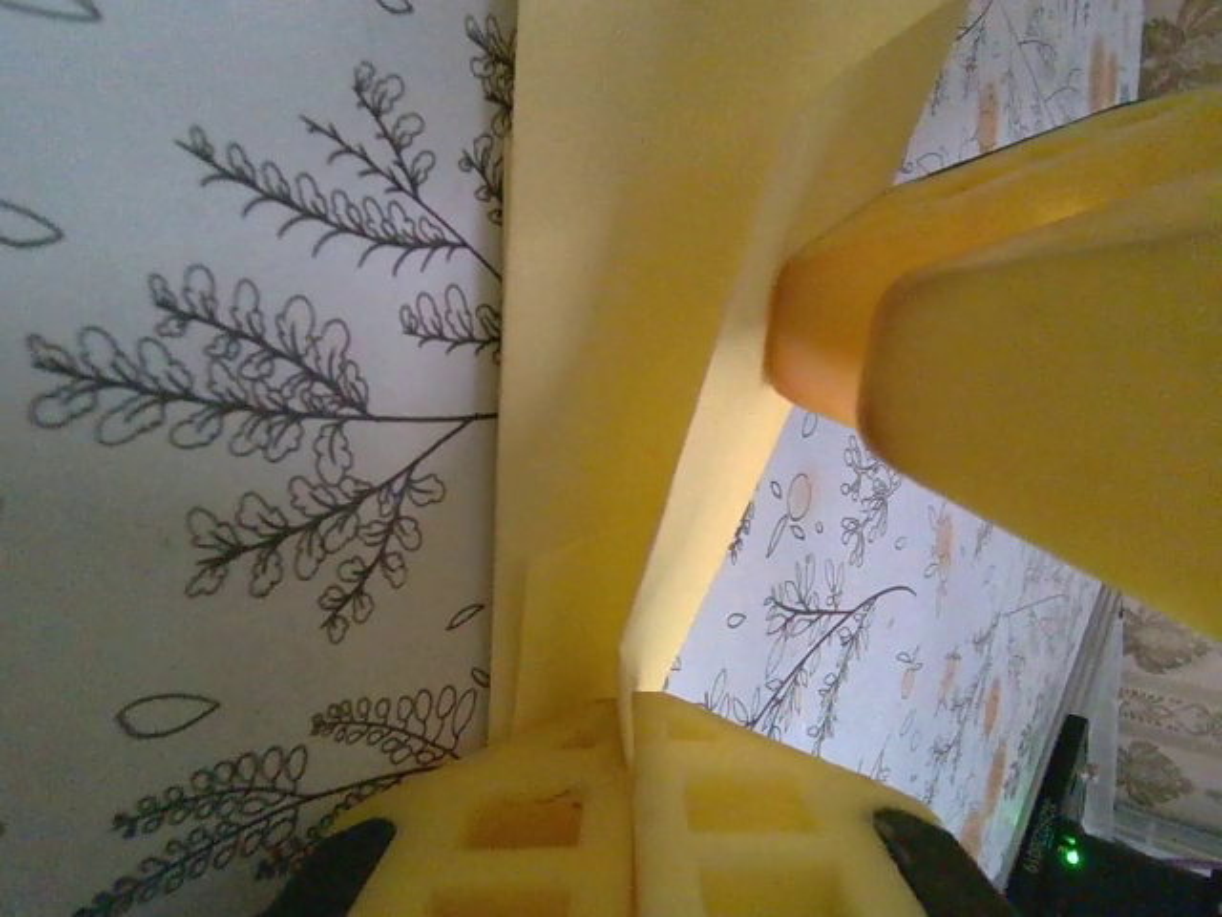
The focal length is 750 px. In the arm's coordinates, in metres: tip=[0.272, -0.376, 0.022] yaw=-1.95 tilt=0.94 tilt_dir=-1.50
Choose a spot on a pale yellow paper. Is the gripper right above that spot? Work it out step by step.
Pale yellow paper: pixel (694, 138)
Going straight down, the gripper lands at: (590, 717)
Offset right in the image ≈ 0.009 m
Offset up in the image ≈ 0.074 m
Image right, in the arm's axes = (cos(yaw), sin(yaw)) = (cos(-1.95), sin(-1.95)) = (-0.370, -0.929)
Image up, in the arm's axes = (-sin(yaw), cos(yaw)) = (0.929, -0.370)
Move = offset right × image right + offset up × image up = 0.009 × (-0.370, -0.929) + 0.074 × (0.929, -0.370) = (0.065, -0.036) m
Goal = tip + move = (0.272, -0.376) + (0.065, -0.036) = (0.337, -0.412) m
Distance to move = √(0.065² + (-0.036)²) = 0.074 m
Lined up (within 0.02 m)? 0.074 ≥ 0.02, so no
